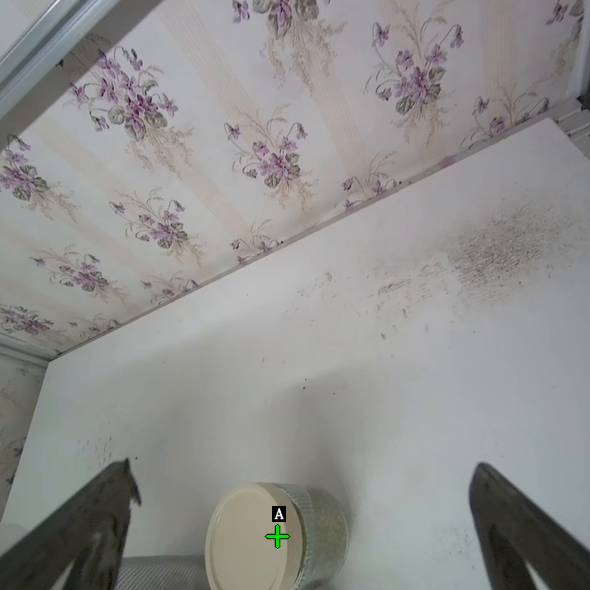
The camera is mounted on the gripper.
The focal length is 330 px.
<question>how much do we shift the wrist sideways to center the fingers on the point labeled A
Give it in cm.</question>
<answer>left by 1.7 cm</answer>
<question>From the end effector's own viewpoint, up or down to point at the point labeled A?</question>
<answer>down</answer>
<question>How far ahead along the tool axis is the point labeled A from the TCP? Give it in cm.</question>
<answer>approx. 8.2 cm</answer>
